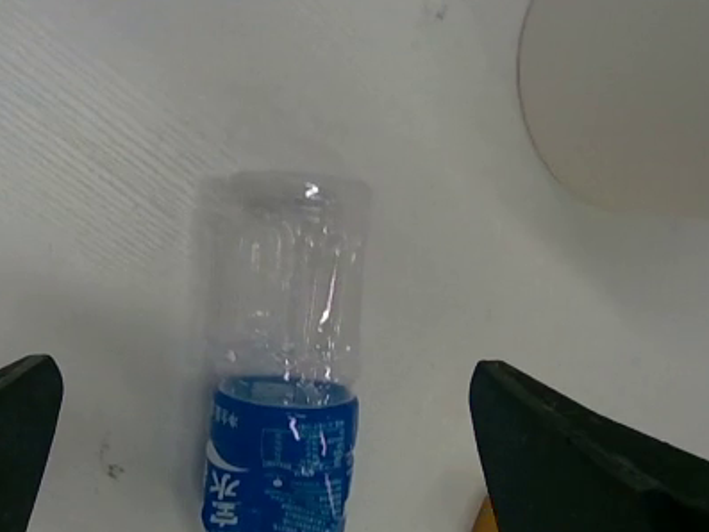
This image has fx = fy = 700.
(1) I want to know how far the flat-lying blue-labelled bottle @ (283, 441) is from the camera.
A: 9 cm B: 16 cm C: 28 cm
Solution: C: 28 cm
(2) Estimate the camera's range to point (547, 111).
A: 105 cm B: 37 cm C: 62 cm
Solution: B: 37 cm
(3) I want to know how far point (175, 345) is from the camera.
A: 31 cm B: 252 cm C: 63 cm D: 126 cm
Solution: A: 31 cm
